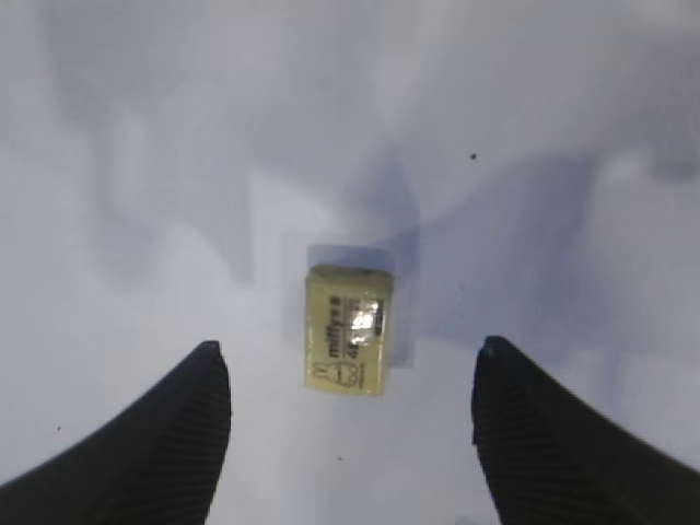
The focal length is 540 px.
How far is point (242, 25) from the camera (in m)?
0.122
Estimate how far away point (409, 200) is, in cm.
13.2
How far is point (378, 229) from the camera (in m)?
0.136
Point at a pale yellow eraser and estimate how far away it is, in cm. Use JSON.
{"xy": [348, 300], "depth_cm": 13.3}
